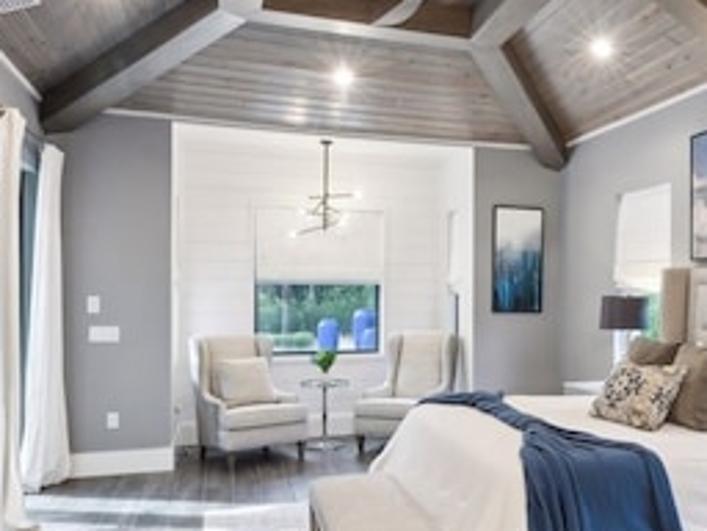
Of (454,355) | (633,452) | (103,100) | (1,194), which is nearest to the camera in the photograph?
(633,452)

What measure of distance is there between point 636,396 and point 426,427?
108 centimetres

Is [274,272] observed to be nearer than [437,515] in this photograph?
No

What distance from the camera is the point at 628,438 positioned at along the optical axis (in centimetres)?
327

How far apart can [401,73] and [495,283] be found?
2.09 m

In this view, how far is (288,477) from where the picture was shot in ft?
20.4

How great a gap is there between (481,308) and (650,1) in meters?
3.32

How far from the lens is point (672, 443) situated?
10.1 ft

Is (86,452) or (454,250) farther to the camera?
(454,250)

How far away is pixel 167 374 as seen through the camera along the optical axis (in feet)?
21.7

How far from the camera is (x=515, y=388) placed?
7009 millimetres

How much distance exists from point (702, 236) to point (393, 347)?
315cm

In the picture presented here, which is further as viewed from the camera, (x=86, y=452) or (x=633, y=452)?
(x=86, y=452)

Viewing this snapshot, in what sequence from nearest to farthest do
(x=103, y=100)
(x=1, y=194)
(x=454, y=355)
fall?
1. (x=1, y=194)
2. (x=103, y=100)
3. (x=454, y=355)

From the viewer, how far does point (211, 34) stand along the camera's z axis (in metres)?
5.19

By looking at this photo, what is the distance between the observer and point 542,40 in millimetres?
5647

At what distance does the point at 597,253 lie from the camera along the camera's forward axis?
6414 millimetres

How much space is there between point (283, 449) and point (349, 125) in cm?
301

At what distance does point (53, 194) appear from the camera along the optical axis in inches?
244

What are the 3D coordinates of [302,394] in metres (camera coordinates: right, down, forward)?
(-0.43, 1.29, 7.90)

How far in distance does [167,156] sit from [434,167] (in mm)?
2866

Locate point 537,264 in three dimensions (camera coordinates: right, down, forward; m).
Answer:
(1.77, -0.01, 7.09)

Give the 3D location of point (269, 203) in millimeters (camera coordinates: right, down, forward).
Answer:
(-742, -603, 8031)
